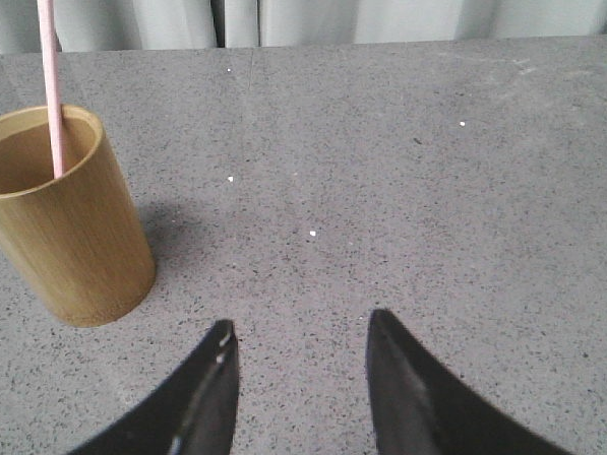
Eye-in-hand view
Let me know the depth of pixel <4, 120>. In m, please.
0.296 m.
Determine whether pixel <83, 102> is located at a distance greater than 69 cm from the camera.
No.
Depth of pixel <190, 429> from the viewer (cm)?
7.1 cm.
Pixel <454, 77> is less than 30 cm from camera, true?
No.
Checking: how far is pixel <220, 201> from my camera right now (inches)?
16.8 in.
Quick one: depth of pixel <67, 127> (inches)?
12.1 in.
